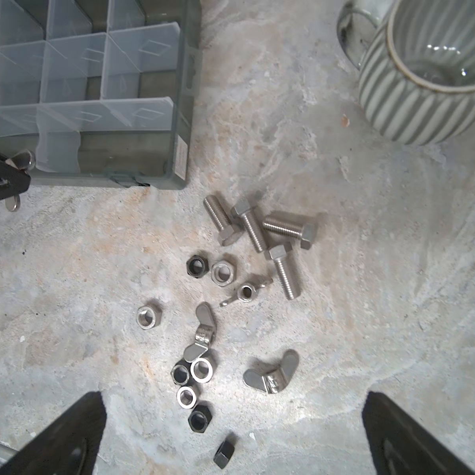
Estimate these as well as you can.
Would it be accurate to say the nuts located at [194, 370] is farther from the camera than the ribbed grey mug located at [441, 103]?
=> yes
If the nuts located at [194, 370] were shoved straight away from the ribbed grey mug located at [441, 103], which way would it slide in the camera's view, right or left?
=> left
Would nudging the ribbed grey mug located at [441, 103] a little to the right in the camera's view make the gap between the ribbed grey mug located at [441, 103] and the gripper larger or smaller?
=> larger
